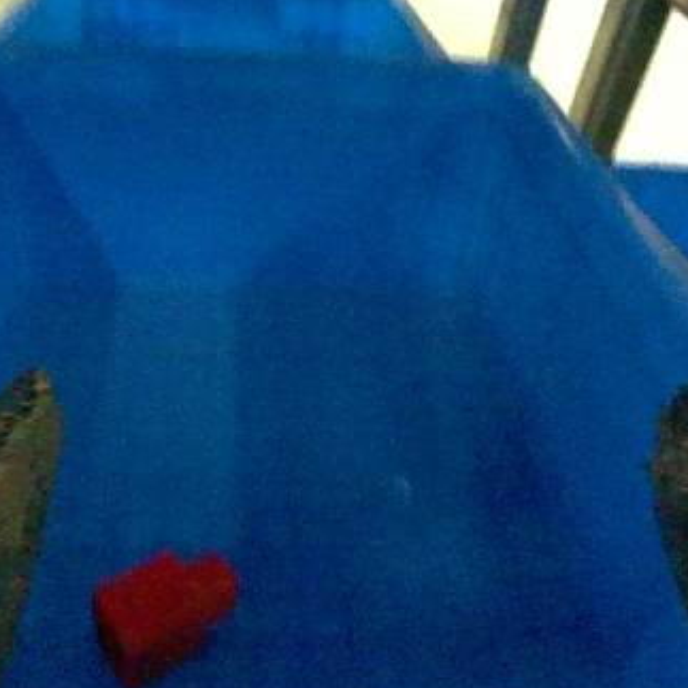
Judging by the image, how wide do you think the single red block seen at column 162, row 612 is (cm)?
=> 5.8
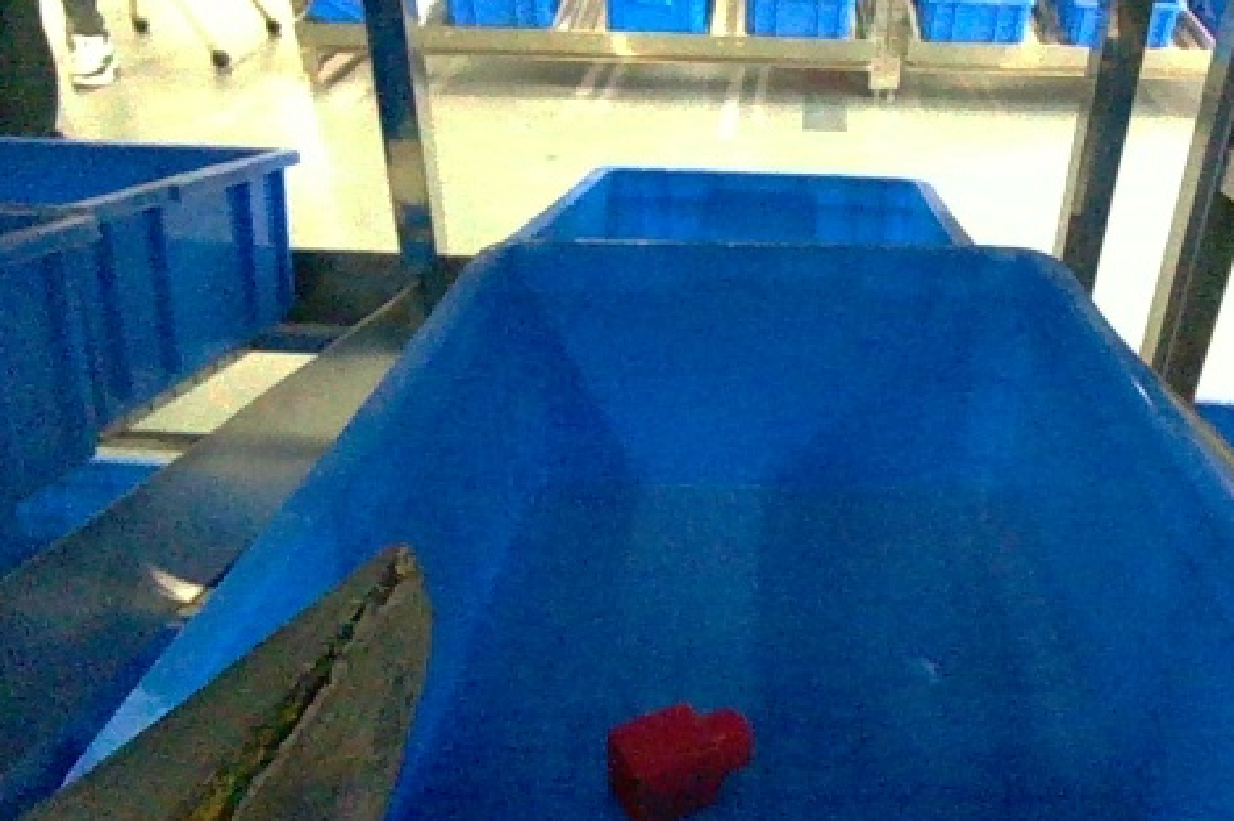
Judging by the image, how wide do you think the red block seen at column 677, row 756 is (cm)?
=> 6.0
